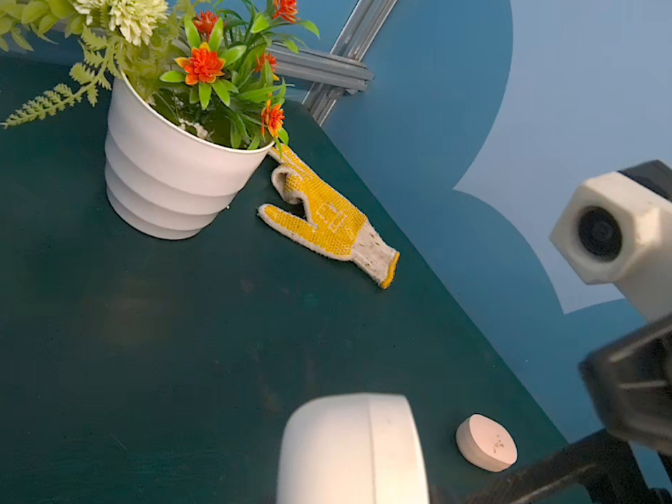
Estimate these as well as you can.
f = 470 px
How far away from the viewer does the surface at (634, 0) sit, in cm?
50.1

How far is the surface at (92, 48) from where the picture was taken, in cm?
30.0

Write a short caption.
A potted flower arrangement and a work glove on a dark green table, seen from a gripper's camera.

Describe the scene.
A dark green tabletop holds a white ribbed pot of greenery and flowers, a yellow and white work glove, and a small pale pink rounded object. Behind it is a blue wall with a lighter curved pattern and a metal rail. White and black gripper parts show at the bottom and right.

distance camera the peach case at pixel (487, 440)
[cm]
44.2

Who is nearer to the camera, the surface at (510, 200) or the surface at (252, 452)?
surface at (252, 452)

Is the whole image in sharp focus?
No, the nearby gripper parts look soft and blurry, while the things on the table are clearer.

